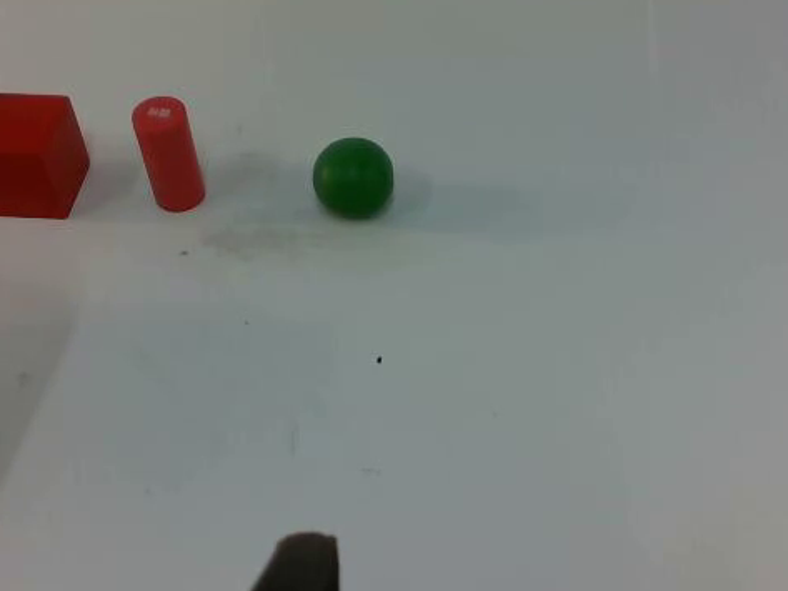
Input: In the real world, how wide is the red cylinder (centimeters)? Roughly is fine. Digits only.
Output: 3
Input: How much does the red cylinder measure along its longest side (centimeters)? Roughly is fine. Digits only.
Output: 6
Input: How far do you reckon the red cube near column 22, row 152 is from the green ball near column 352, row 172 (centimeters)? Roughly is fine. Digits only.
Output: 17
Input: How wide do my fingers need to spread to hold the green ball (centimeters)? Roughly is fine. Digits only.
Output: 4
